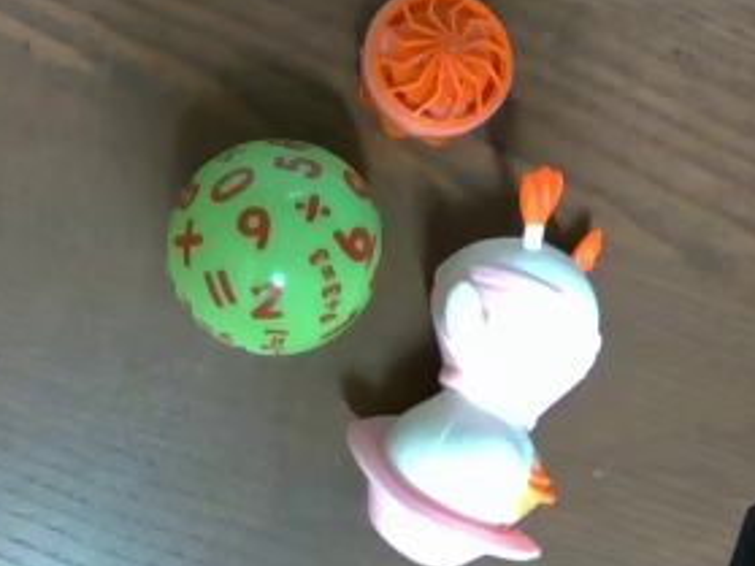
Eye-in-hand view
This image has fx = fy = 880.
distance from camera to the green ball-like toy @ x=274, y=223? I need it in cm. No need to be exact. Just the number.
24
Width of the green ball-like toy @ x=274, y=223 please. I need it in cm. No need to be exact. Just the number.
6
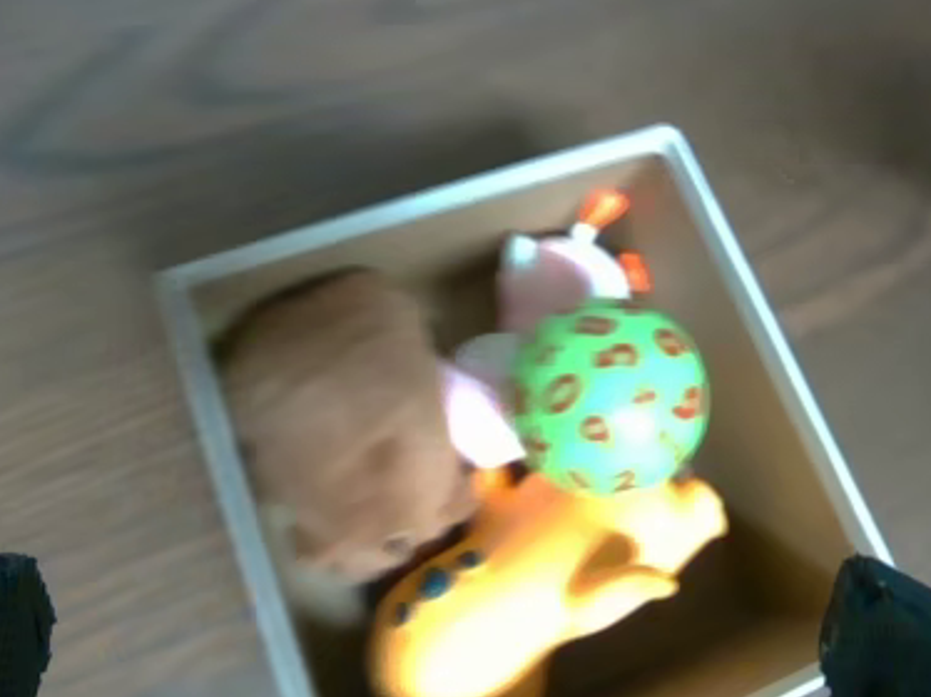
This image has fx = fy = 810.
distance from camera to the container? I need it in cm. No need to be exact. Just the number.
30
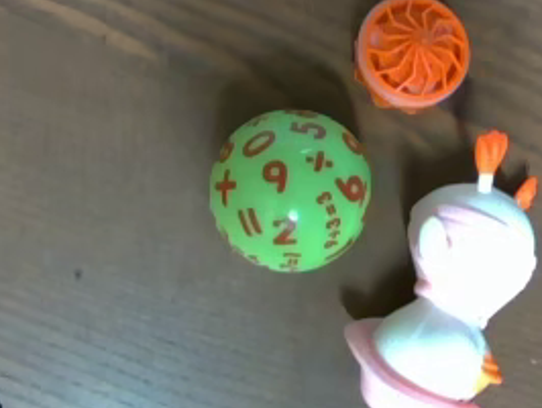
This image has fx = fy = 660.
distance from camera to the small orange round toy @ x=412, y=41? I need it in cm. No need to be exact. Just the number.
30
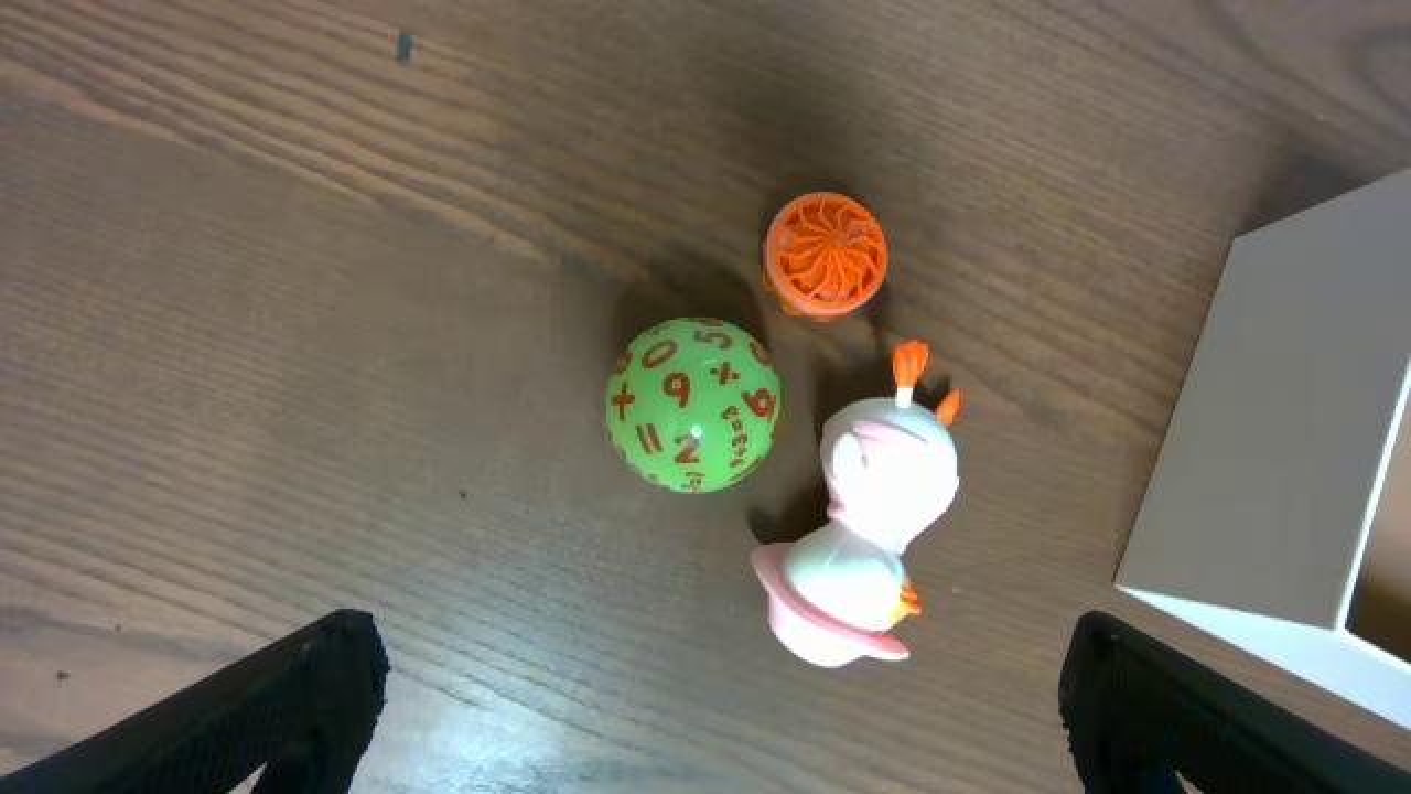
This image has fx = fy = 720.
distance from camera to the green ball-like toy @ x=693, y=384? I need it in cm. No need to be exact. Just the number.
24
